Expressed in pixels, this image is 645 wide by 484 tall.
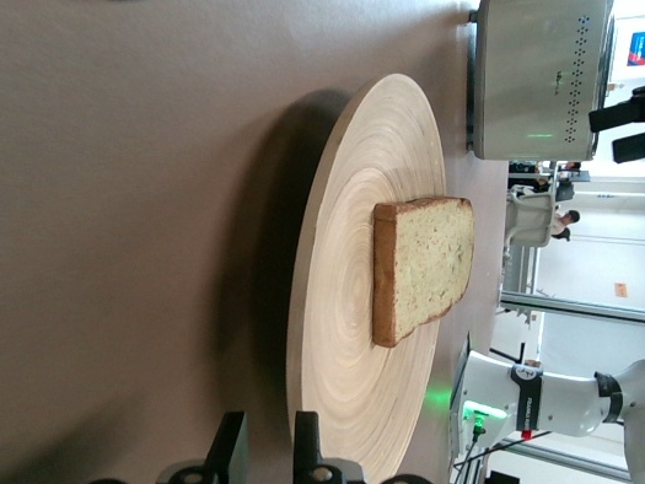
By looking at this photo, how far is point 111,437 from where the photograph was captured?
16.5 cm

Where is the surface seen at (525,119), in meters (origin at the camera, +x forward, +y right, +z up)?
(0.716, 0.297, 0.179)

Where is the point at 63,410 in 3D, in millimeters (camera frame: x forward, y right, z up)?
(147, -84, -54)

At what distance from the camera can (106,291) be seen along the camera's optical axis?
0.524 feet

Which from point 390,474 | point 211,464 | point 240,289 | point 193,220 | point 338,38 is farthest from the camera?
point 390,474

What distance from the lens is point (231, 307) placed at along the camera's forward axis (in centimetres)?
22.7

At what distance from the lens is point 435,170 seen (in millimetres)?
430

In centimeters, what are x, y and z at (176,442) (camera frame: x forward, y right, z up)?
(19.7, -6.3, -8.6)

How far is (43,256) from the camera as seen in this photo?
0.453 ft

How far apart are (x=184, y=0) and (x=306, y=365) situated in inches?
6.48

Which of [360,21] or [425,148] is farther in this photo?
[425,148]

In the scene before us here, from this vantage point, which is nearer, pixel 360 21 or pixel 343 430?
pixel 343 430

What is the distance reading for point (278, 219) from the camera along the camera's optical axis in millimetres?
260

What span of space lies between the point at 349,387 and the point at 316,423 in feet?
0.629

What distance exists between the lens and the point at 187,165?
19.2cm

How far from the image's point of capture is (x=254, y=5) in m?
0.227

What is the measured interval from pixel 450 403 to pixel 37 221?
864 mm

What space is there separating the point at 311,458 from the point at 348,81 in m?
0.268

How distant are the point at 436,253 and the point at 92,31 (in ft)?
1.077

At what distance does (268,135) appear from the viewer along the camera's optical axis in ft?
0.807

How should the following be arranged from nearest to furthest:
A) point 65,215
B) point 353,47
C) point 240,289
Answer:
point 65,215, point 240,289, point 353,47

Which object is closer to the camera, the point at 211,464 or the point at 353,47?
the point at 211,464

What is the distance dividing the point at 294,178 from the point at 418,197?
0.173m
